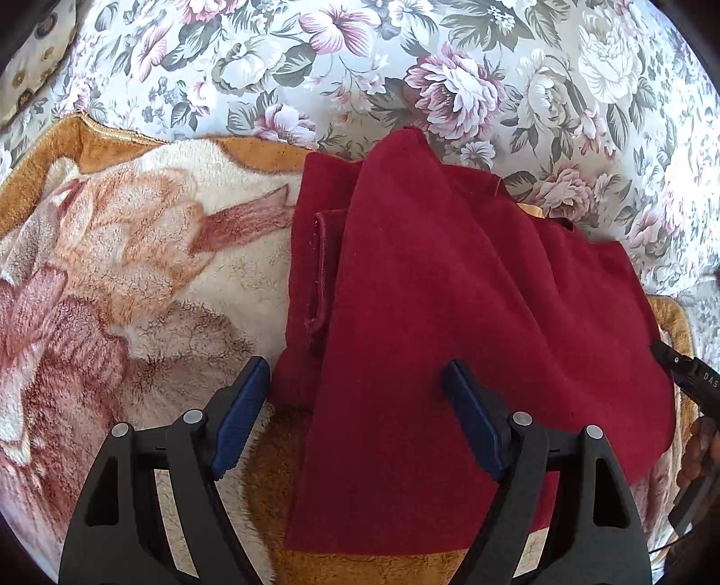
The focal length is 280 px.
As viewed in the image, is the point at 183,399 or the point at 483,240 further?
the point at 483,240

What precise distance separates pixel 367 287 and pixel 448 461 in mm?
82

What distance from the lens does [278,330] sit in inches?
5.29

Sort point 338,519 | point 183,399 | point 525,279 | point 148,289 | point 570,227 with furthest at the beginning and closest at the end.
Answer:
point 570,227
point 525,279
point 148,289
point 183,399
point 338,519

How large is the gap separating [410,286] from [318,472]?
0.086 metres

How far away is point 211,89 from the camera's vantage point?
0.176 metres

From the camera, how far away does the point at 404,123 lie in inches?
7.69

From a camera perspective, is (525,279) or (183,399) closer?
(183,399)

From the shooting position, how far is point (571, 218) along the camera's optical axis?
8.86 inches

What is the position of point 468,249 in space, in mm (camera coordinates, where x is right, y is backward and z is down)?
(58, -136, -24)

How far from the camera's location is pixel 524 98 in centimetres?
15.9

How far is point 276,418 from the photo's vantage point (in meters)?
0.113

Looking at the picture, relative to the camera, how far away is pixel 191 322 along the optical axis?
12.4 cm

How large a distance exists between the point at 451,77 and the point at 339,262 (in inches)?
7.28

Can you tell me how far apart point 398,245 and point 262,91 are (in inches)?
7.56

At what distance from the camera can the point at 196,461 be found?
0.054m

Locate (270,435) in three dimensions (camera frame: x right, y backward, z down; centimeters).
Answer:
(-3.9, -10.9, 6.3)

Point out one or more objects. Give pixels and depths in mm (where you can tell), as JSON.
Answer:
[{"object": "floral-print sofa", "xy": [360, 68], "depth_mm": 166}, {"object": "patterned cream cushion", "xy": [36, 54]}, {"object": "dark red garment", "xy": [450, 293], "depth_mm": 122}]
